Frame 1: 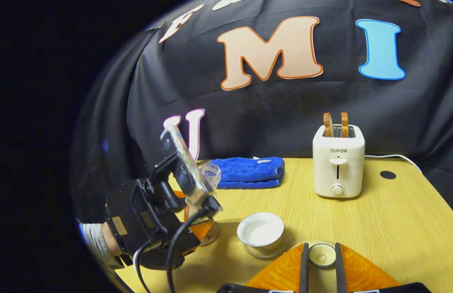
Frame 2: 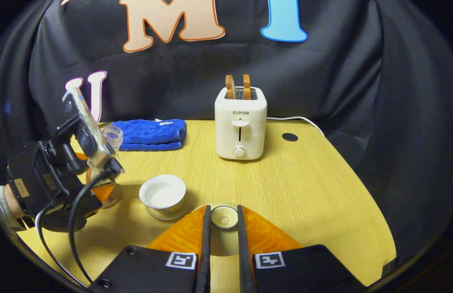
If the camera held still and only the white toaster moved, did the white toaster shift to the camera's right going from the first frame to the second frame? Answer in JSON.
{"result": "no"}
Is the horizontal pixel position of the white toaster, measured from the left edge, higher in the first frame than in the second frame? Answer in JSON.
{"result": "yes"}
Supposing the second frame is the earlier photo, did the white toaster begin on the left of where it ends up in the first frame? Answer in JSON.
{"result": "yes"}
